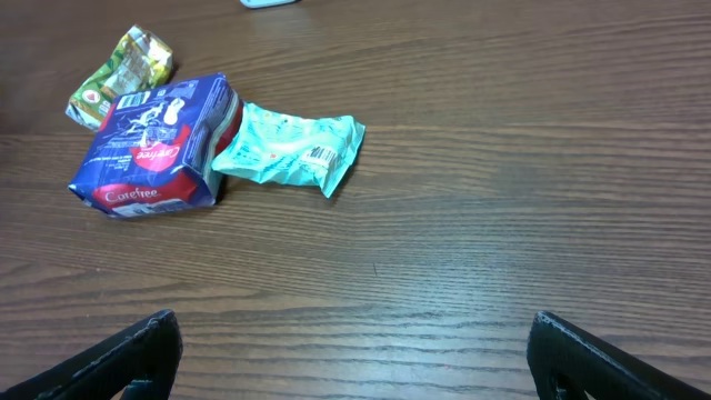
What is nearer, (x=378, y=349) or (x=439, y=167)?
(x=378, y=349)

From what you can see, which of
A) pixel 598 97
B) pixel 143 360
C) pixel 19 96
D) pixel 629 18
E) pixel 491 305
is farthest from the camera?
pixel 19 96

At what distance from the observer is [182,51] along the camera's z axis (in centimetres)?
47.9

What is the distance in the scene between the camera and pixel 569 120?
0.965 feet

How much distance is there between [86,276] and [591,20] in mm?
533

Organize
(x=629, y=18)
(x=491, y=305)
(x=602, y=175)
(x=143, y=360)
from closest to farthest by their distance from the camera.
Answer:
(x=143, y=360), (x=491, y=305), (x=602, y=175), (x=629, y=18)

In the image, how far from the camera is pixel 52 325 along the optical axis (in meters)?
0.306

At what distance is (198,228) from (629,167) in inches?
13.85

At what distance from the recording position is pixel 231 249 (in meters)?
0.304

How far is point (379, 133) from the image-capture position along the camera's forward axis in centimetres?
33.1

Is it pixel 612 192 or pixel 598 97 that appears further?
pixel 598 97

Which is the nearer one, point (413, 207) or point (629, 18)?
point (413, 207)

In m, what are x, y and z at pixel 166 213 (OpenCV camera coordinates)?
(-0.176, 0.015, 0.340)

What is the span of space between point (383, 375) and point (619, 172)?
223 mm

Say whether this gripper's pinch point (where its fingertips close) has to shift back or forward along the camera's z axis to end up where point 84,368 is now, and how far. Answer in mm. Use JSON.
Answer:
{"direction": "back", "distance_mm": 31}

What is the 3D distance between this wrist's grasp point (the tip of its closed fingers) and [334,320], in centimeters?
16.9

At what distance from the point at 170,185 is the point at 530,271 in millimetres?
281

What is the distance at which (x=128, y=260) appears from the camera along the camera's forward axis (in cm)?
32.3

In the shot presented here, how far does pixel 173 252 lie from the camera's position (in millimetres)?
316

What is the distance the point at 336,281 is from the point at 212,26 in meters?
0.416

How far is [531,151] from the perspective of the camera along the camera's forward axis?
288 millimetres

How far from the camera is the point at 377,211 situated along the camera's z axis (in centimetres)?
29.1

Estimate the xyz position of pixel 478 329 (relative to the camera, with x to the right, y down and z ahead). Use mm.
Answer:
(81, 85, 232)

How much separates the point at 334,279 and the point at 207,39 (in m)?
0.391

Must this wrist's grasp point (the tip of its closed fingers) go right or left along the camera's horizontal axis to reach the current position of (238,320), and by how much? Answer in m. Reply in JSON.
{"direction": "left", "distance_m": 0.086}

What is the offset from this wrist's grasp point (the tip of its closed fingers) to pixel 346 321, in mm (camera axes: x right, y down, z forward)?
(-4, 52, 158)

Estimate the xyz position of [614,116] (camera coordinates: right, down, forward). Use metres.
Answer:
(0.212, -0.066, 0.287)
